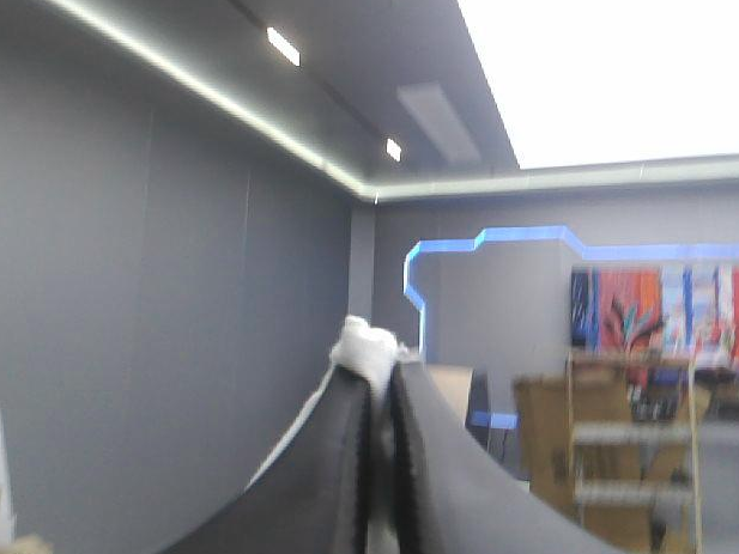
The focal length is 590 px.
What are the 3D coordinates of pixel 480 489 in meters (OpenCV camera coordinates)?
(0.014, 0.027, 0.076)

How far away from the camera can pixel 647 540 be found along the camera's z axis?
3545 millimetres

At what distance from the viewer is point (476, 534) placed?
66mm

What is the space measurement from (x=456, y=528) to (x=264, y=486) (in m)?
0.025

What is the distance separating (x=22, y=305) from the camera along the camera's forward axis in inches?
100.44

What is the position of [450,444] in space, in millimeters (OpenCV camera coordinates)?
(12, 24, 87)

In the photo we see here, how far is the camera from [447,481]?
78 millimetres

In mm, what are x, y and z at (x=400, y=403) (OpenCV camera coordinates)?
(5, 21, 99)

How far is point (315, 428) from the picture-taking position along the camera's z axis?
92mm

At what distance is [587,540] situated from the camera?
0.210ft

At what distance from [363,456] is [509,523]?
0.033 meters

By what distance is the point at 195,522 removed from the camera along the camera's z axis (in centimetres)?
357.4

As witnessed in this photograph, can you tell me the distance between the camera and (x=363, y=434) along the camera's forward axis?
9.6 centimetres

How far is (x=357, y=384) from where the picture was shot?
106mm
